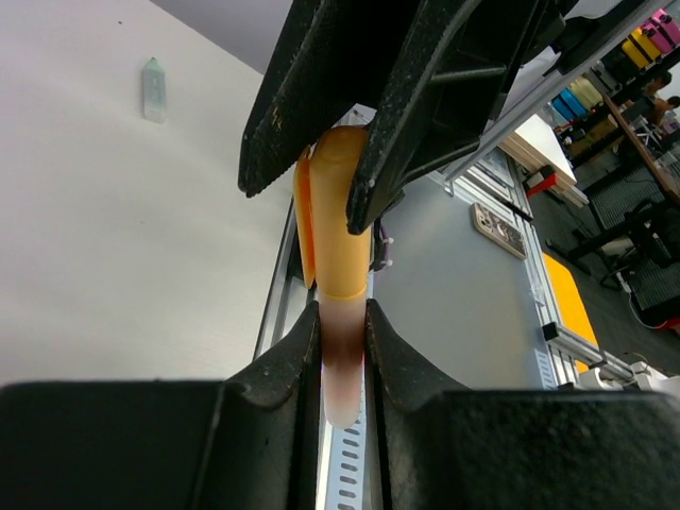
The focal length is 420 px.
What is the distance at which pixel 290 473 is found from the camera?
0.207 feet

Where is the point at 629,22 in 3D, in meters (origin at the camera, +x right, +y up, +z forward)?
(0.298, 0.246, 0.433)

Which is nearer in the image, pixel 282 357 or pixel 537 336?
pixel 282 357

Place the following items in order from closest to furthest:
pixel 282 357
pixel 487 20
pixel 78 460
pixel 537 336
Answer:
pixel 78 460, pixel 282 357, pixel 487 20, pixel 537 336

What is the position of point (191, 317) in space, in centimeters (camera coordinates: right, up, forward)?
(-13.9, -5.4, 37.4)

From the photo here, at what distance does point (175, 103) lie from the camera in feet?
1.645

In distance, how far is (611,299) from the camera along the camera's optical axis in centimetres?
344.6

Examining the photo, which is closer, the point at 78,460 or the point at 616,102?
the point at 78,460

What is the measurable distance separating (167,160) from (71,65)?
0.141 metres

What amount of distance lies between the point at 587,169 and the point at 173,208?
469.2cm

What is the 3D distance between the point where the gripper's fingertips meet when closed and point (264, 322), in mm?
283

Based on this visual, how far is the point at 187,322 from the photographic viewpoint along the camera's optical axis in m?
0.369

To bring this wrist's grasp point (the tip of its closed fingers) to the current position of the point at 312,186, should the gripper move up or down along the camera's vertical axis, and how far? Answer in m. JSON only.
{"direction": "up", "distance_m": 0.035}

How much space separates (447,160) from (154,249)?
0.334 meters

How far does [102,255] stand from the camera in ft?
1.163

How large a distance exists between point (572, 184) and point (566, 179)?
37 mm

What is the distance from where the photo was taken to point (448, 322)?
595 mm

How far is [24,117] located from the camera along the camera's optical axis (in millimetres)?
377

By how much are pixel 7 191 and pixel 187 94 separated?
253 millimetres

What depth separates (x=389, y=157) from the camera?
8.2cm

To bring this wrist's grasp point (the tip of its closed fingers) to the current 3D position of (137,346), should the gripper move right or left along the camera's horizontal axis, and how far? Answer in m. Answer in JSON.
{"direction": "left", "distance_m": 0.166}

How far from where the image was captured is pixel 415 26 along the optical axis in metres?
0.082

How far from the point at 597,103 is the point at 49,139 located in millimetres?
4655

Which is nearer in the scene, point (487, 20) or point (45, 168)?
point (487, 20)

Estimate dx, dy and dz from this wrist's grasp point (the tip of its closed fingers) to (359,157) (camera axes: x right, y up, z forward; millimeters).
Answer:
(5, 40, -60)

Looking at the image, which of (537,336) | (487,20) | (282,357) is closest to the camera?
(282,357)

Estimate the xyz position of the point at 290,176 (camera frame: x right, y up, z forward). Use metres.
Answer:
(-0.074, 0.107, 0.557)
